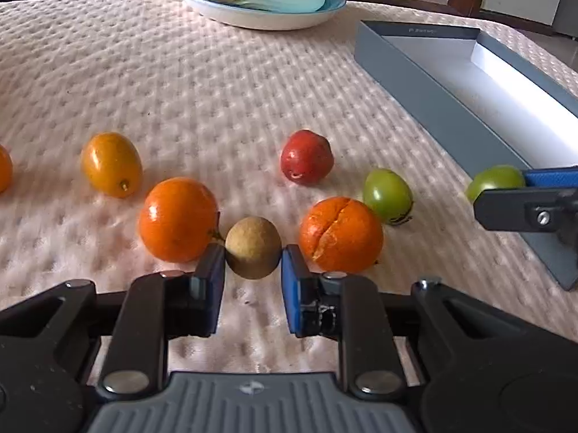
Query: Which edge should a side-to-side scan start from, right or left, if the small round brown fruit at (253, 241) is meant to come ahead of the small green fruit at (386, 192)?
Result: Left
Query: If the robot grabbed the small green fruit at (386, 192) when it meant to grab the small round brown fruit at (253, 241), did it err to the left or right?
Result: Right
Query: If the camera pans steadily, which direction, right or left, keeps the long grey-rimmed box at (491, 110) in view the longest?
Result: Right
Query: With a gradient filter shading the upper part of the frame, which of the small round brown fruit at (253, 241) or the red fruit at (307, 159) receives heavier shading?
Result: The red fruit
